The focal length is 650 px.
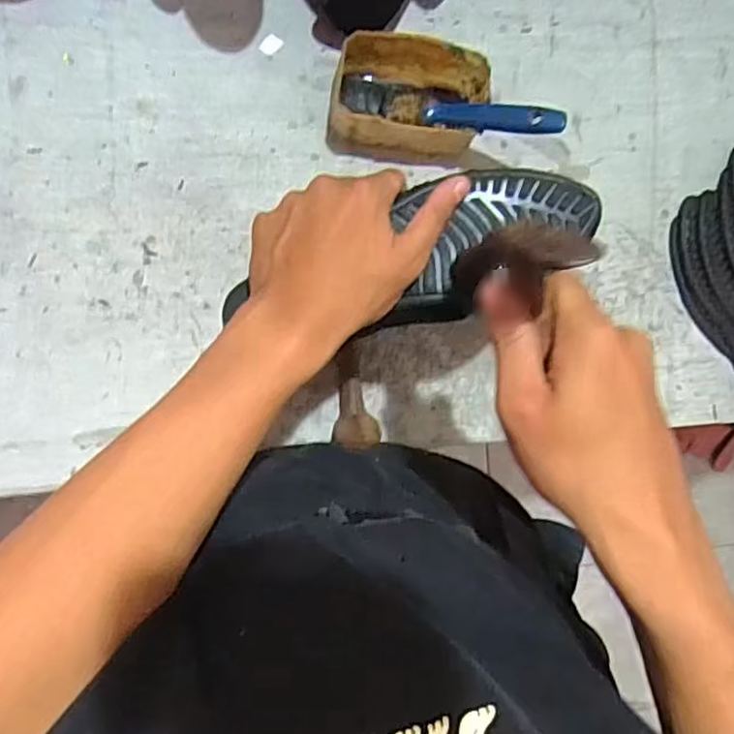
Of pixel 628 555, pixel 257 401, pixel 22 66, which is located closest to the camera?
pixel 628 555

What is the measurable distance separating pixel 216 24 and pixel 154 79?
2.79 inches

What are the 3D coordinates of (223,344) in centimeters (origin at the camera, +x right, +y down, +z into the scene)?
(-7.7, -1.2, 35.1)

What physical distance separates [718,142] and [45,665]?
0.674 m

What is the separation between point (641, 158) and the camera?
0.615 m

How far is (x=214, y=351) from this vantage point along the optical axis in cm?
35.1

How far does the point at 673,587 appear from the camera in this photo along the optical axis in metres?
0.277

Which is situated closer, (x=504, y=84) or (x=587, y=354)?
(x=587, y=354)

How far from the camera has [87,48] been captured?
1.779 feet

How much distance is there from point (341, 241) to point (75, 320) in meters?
0.295

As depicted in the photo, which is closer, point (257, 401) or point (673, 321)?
point (257, 401)

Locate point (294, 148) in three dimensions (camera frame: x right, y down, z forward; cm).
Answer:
(-6.3, -19.2, 57.5)

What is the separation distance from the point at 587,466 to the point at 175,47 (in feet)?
1.588

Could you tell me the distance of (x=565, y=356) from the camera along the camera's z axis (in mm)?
297

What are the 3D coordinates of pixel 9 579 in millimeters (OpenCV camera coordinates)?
(-145, 86, 266)

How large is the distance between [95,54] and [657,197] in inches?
20.29

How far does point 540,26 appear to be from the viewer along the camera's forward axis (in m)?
0.598

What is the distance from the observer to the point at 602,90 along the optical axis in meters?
0.609

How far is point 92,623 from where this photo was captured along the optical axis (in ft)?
0.884

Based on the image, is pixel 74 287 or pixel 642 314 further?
pixel 642 314

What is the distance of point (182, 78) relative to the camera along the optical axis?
0.555 meters

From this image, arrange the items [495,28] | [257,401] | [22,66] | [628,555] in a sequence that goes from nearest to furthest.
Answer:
[628,555], [257,401], [22,66], [495,28]

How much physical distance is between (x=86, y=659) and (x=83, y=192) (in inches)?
15.97
